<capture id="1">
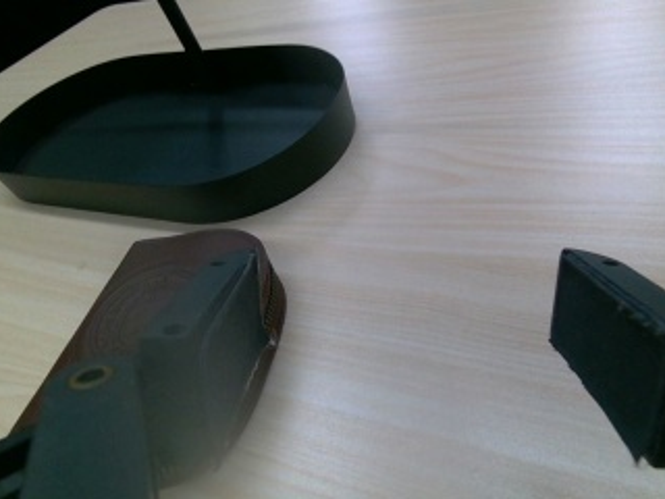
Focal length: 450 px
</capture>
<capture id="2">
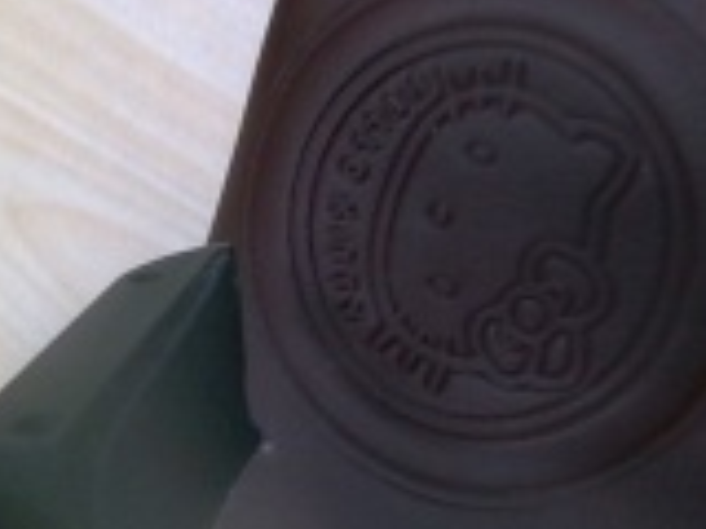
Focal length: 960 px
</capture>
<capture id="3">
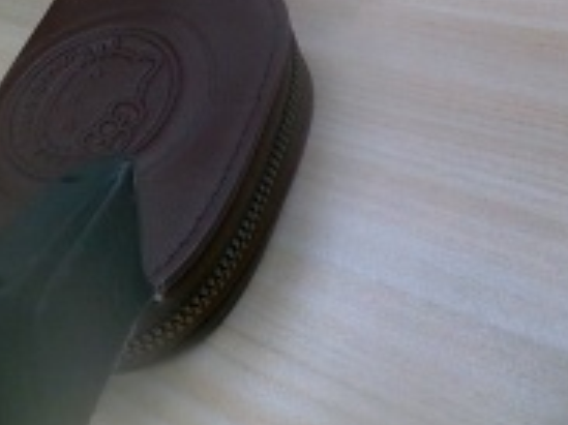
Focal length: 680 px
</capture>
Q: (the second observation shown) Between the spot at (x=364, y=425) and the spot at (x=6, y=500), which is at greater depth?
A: The spot at (x=364, y=425) is the more distant one.
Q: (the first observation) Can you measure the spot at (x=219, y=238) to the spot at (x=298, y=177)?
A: About 65mm.
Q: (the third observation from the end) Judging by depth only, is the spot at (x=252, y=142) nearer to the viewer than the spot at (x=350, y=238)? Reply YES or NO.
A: NO
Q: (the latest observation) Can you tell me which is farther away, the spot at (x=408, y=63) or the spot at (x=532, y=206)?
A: The spot at (x=408, y=63) is further away.
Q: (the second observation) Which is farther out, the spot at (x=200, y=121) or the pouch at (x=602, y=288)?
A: The spot at (x=200, y=121) is farther.
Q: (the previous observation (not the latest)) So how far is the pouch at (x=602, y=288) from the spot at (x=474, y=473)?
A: About 27mm.
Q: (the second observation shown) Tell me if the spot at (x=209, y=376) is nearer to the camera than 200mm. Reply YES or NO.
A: YES
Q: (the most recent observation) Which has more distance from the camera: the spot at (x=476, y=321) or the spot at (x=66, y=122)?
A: The spot at (x=66, y=122) is further away.
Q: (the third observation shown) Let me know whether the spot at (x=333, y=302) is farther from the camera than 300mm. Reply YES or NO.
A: NO
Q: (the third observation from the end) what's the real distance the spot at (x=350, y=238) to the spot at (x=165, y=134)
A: About 204mm.
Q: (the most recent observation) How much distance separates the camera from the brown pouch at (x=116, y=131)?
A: Roughly 163mm from the viewpoint.
